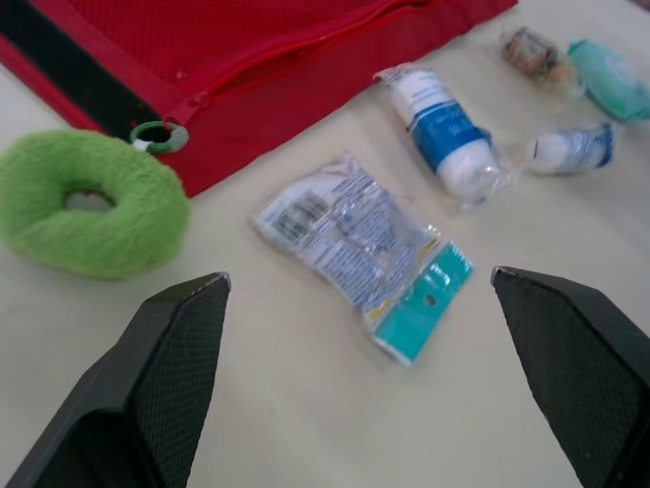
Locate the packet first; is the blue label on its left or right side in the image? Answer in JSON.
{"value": "right"}
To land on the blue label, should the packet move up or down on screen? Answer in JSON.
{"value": "up"}
